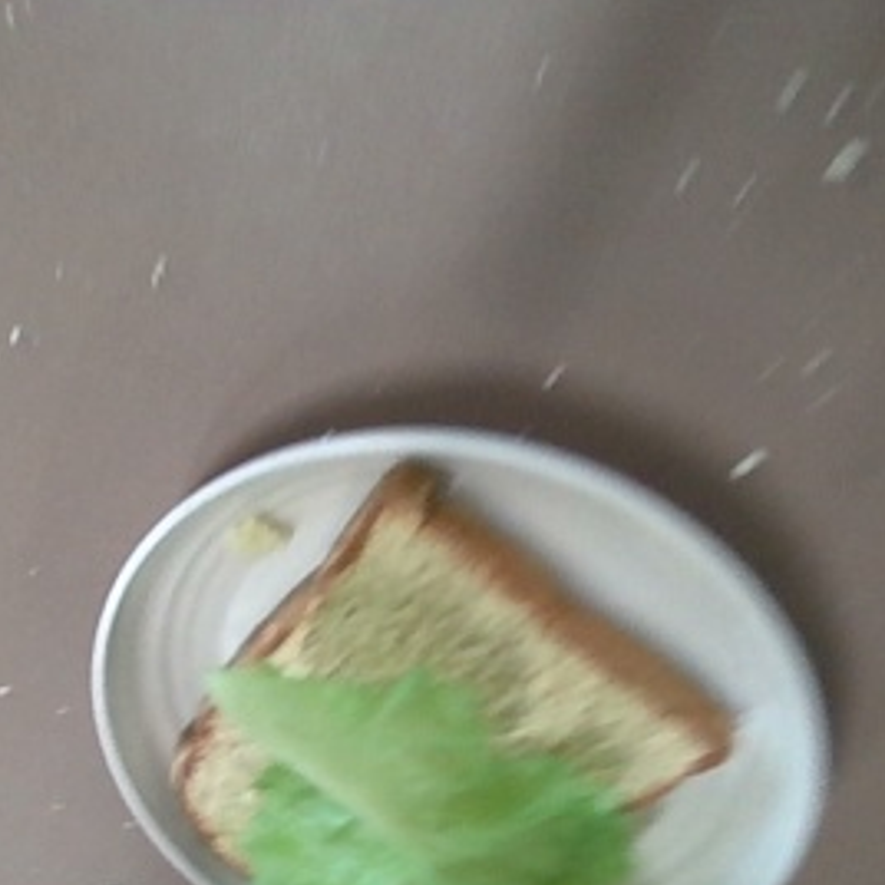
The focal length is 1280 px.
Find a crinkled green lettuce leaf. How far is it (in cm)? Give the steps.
Position in the image: (450, 866)
Opposite edges: (248, 831), (627, 858)
Span in pixels = √((627 - 248)² + (858 - 831)²) = 380 px
Actual span ≈ 11.2 cm
Distance = focal length · actual span / span in pixels = 1280 · 11.2 / 380 = 37.7 cm
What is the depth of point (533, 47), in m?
0.267
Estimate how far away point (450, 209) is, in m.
0.291
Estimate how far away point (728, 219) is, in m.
0.276
